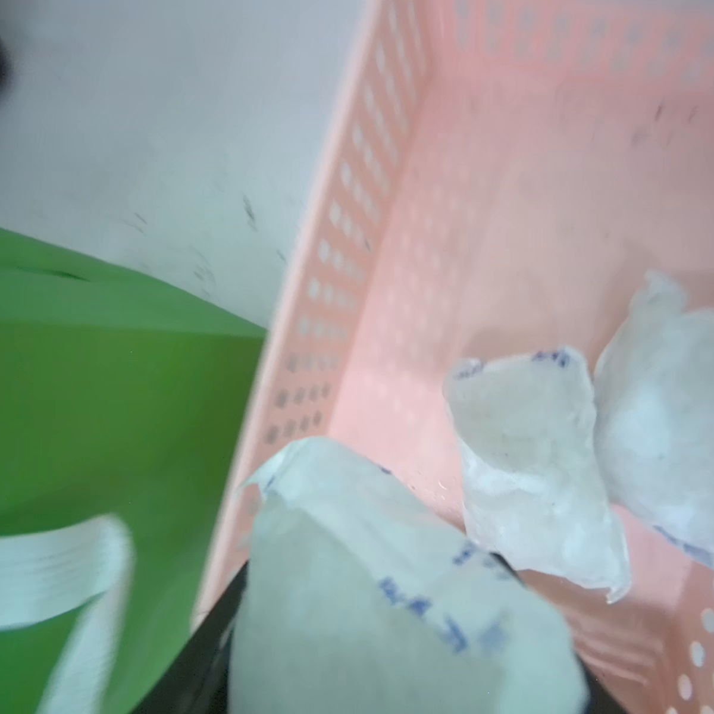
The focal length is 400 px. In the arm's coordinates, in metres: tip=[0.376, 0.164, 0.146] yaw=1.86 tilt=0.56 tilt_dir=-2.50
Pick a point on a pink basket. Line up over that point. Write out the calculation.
Pink basket: at (560, 147)
Spot straight below the gripper: (422, 462)
Gap right in the picture ≈ 0.073 m
Gap up in the picture ≈ 0.157 m
Picture right, in the arm's axes = (cos(yaw), sin(yaw)) = (cos(1.86), sin(1.86)) = (-0.285, 0.958)
Picture up, in the arm's axes = (-sin(yaw), cos(yaw)) = (-0.958, -0.285)
Move = gap right · picture right + gap up · picture up = 0.073 · (-0.285, 0.958) + 0.157 · (-0.958, -0.285) = (-0.171, 0.025) m
New position = tip + move = (0.376, 0.164) + (-0.171, 0.025) = (0.205, 0.189) m
Distance to move = √((-0.171)² + 0.025²) = 0.173 m
Lined up to begin with (within 0.02 m)? 0.173 ≥ 0.02, so no
